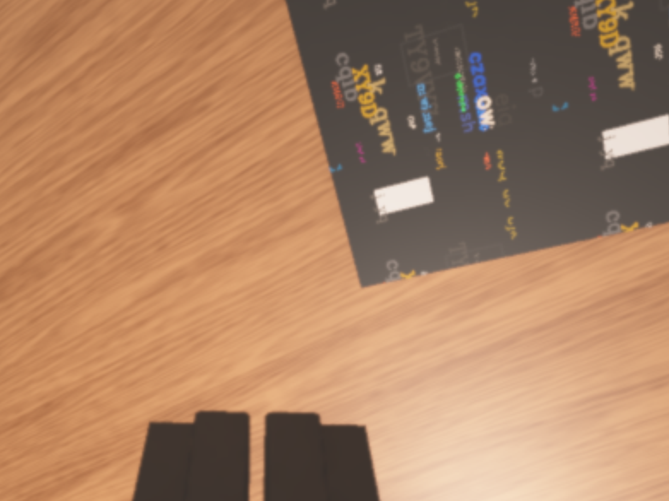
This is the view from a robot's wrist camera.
- the book located at (560, 77) distance to camera: 31.5 cm.
- further back: pixel (491, 72) or pixel (442, 433): Pixel (442, 433).
- estimated depth of pixel (236, 247): 36.3 cm.
- est. distance pixel (88, 274) to pixel (466, 255): 22.5 cm.
